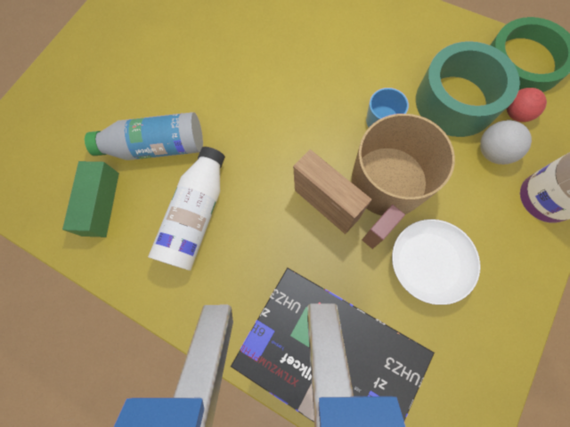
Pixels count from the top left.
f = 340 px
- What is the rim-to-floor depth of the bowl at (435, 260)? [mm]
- 18 mm
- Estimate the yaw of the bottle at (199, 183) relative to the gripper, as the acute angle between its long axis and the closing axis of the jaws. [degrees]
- 72°
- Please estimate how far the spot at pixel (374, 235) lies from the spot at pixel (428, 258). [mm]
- 82 mm
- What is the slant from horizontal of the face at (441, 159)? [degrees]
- 89°
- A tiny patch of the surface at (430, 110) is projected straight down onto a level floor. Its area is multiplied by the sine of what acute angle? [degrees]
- 0°
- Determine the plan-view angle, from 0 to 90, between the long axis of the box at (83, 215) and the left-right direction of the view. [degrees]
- 87°
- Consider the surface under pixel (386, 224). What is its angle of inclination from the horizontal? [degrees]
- 0°
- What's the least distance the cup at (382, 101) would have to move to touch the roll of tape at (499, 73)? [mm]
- 26 mm
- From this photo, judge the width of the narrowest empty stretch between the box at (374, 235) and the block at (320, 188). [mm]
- 18 mm
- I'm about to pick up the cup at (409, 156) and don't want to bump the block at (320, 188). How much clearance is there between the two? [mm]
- 13 mm
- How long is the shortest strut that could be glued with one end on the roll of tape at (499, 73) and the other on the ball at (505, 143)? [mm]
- 5 mm
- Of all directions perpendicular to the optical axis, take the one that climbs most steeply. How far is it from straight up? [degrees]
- 74°
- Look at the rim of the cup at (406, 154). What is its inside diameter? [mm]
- 91 mm
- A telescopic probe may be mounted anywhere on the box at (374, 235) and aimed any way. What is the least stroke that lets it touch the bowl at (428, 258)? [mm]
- 11 mm
